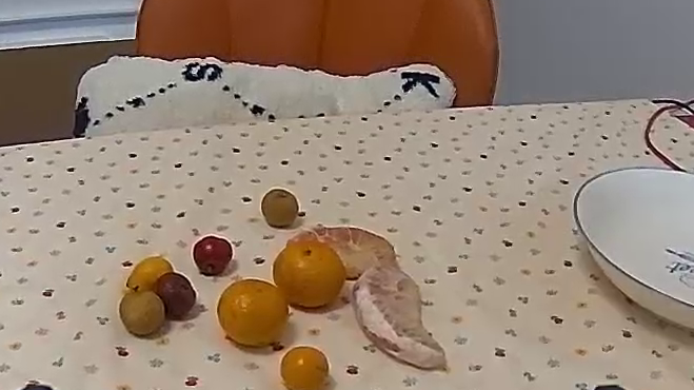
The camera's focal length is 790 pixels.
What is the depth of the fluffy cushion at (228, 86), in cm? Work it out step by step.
Actual size ≈ 45.6 cm
Edges: (78, 98), (441, 70)
Size in pixels = √((441 − 78)² + (98 − 70)²) = 364 px
Depth = focal length × actual size ÷ size in pixels = 790 × 45.6 ÷ 364 = 99.0 cm
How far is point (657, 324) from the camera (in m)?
0.479
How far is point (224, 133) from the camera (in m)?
0.692
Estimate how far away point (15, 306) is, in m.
0.453
